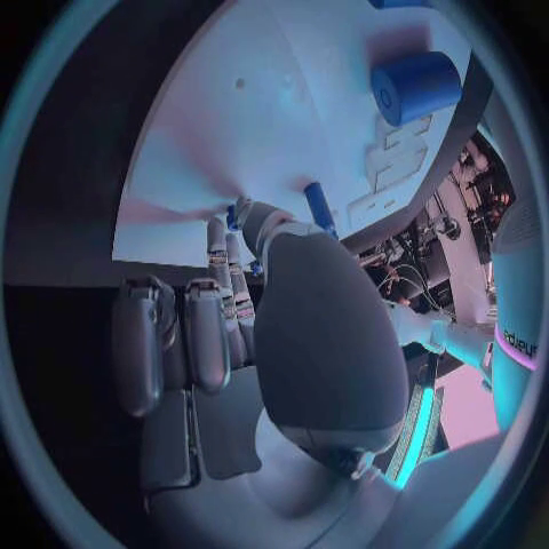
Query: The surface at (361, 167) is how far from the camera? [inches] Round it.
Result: Along the camera's viewing axis, the surface at (361, 167) is 5 in out.
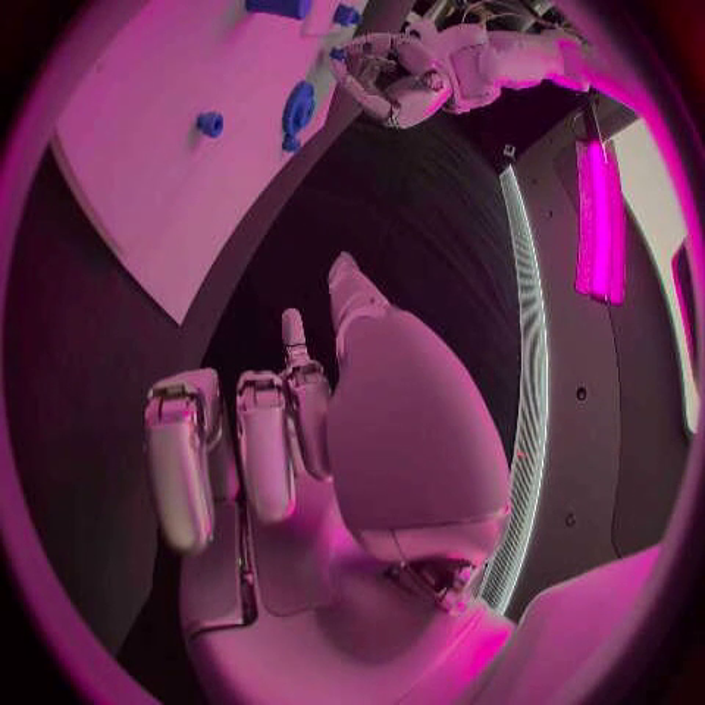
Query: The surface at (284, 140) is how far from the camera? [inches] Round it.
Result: Along the camera's viewing axis, the surface at (284, 140) is 8 in out.
